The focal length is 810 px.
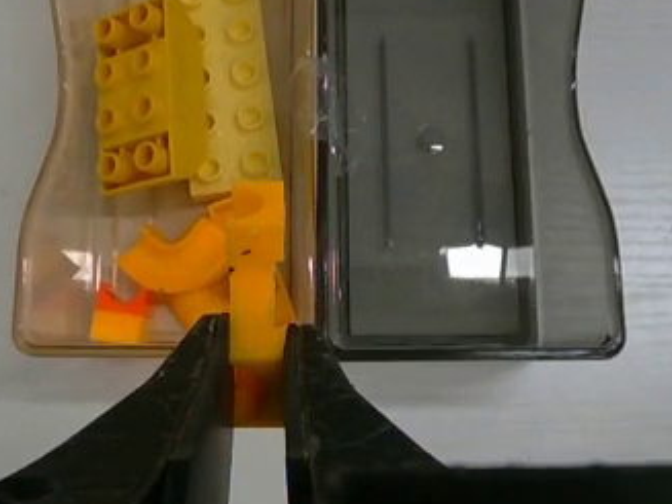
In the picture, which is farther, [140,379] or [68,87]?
[140,379]

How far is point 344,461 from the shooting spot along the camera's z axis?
0.082m

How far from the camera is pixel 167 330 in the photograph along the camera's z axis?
0.868 feet

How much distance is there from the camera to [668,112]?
0.958 ft

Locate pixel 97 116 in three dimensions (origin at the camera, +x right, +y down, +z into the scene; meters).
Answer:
(-0.079, -0.045, 0.261)

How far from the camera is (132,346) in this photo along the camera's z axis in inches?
9.35

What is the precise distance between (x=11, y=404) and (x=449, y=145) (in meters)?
0.176

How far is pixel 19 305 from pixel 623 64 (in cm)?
22.2

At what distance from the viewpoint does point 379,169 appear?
11.21 inches

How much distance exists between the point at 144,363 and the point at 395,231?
97 millimetres

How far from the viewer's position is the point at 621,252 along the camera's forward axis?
0.282 m

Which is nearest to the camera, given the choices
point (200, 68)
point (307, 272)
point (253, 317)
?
point (253, 317)

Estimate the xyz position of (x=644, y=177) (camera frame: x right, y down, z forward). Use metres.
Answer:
(0.108, -0.026, 0.288)

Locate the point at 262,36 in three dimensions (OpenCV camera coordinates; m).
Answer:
(-0.026, -0.075, 0.280)

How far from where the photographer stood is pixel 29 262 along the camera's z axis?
8.37 inches

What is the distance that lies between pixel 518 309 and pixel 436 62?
0.093 meters

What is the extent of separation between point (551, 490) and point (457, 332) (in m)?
0.245

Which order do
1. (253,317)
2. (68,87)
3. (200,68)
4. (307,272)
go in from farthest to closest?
(200,68)
(68,87)
(307,272)
(253,317)

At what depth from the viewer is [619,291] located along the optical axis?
8.37 inches

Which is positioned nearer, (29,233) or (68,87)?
(29,233)

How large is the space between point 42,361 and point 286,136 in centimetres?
11.4

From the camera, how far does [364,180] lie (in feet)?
0.932

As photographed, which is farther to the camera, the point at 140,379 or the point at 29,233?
the point at 140,379
